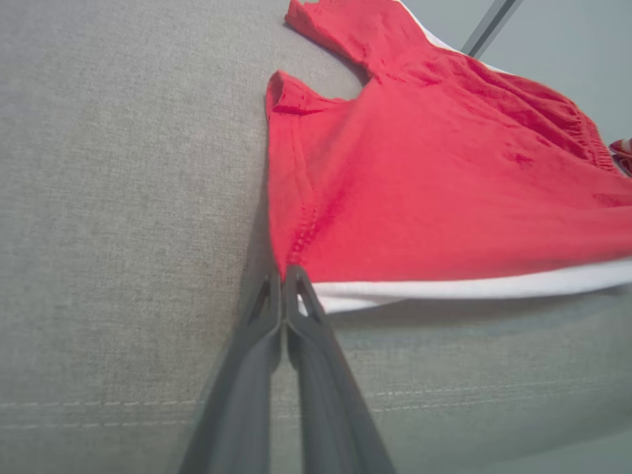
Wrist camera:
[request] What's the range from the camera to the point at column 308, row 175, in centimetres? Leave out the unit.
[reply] 16.1
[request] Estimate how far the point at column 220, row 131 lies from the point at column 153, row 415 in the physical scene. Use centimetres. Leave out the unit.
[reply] 13.1
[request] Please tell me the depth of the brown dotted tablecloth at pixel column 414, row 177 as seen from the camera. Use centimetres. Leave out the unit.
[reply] Can't see any brown dotted tablecloth
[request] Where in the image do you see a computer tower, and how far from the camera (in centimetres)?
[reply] Computer tower not found
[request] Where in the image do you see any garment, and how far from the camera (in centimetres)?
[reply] column 427, row 184, 19.9 centimetres
